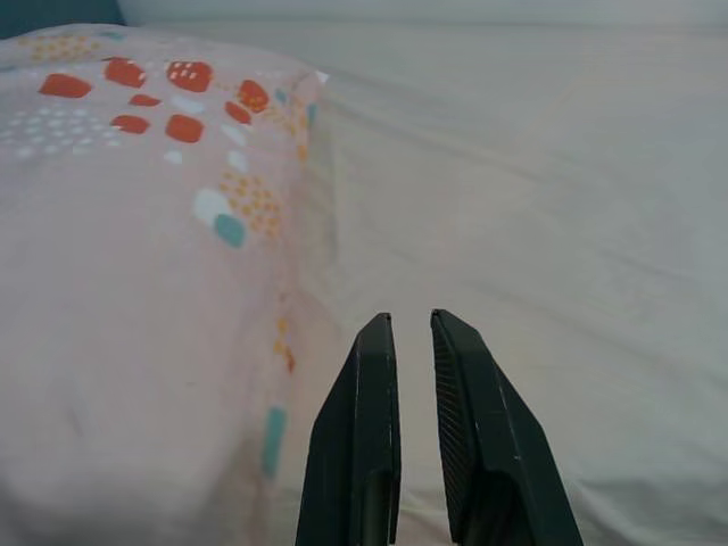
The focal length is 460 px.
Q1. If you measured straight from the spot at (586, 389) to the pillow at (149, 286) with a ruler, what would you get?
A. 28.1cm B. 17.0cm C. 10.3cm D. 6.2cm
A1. A

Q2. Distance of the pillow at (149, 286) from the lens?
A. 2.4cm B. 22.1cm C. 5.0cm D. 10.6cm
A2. B

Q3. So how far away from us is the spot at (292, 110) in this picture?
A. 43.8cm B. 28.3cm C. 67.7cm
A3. A

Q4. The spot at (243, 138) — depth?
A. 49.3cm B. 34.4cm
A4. B

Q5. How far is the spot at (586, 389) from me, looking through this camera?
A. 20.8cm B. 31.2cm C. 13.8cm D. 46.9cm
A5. B

